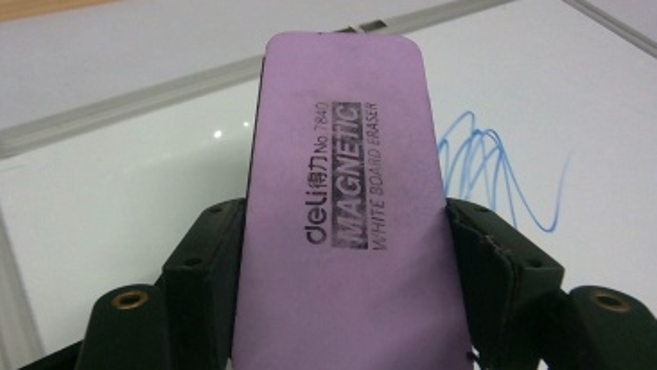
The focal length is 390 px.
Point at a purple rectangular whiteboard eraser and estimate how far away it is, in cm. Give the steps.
Pixel: (350, 336)
Edge pixels: (246, 218), (446, 218)
Size in pixels = 446 − 246 = 200 px
Actual size ≈ 4.4 cm
Depth = focal length × actual size / size in pixels = 390 × 4.4 / 200 = 8.6 cm
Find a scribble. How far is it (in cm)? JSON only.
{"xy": [476, 169], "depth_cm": 20.7}
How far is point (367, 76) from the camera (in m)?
0.104
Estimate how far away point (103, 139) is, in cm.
18.9
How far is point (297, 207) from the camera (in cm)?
8.6
